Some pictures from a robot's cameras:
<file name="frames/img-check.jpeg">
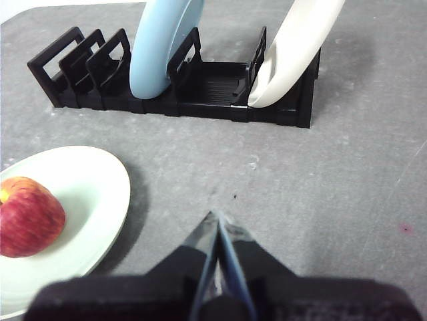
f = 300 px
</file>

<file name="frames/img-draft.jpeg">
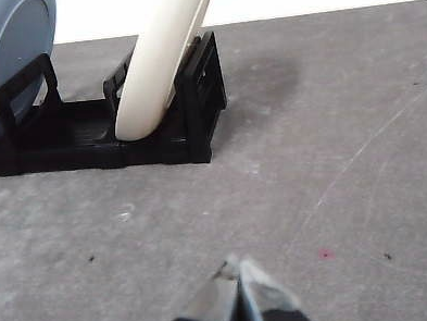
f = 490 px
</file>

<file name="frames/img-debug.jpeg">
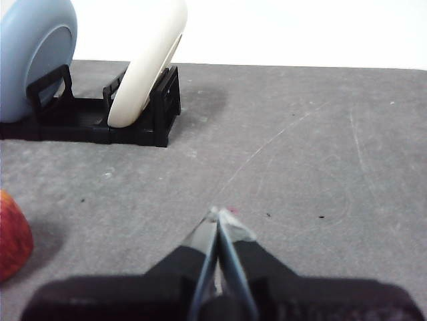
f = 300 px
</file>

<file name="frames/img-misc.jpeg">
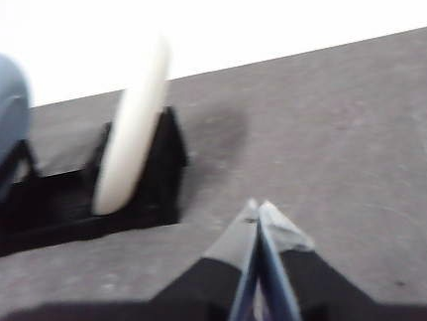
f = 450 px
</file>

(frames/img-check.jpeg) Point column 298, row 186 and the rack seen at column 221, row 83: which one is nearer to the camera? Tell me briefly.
Point column 298, row 186, it seems.
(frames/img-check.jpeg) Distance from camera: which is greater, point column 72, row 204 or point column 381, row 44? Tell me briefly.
My answer is point column 381, row 44.
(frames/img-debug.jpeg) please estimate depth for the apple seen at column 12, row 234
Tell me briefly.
Its depth is about 22.9 centimetres.
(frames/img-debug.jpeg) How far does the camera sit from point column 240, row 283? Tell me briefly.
Estimated at 8.3 centimetres.
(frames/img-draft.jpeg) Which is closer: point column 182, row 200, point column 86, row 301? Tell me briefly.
I'd say point column 86, row 301.
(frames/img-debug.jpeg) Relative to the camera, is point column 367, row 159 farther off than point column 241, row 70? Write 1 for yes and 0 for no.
0
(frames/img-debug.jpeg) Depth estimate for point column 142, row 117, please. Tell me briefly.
40.9 centimetres or so.
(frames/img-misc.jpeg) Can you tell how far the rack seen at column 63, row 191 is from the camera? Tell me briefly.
The rack seen at column 63, row 191 sits about 56.1 centimetres away.
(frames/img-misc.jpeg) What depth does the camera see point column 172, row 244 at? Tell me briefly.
Somewhere near 43.7 centimetres.
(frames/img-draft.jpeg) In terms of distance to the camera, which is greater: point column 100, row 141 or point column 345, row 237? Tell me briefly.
That would be point column 100, row 141.
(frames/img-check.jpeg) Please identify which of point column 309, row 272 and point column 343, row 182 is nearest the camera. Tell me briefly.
Point column 309, row 272 is in front.
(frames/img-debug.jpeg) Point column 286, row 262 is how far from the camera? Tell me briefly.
That's 25.7 centimetres.
